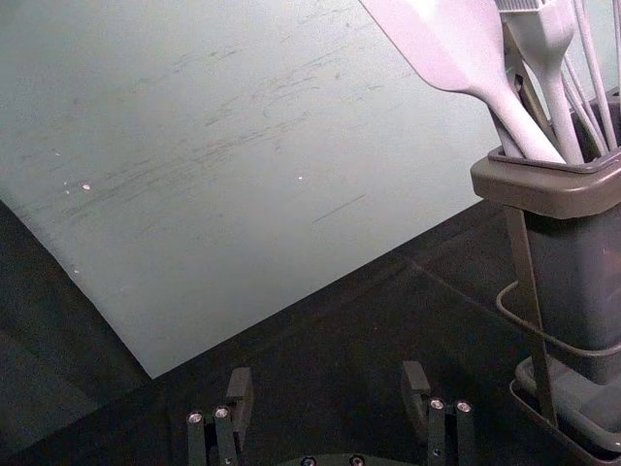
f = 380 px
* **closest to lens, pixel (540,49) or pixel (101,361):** Pixel (540,49)
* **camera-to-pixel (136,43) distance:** 55.3 cm
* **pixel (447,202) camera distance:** 81.9 cm
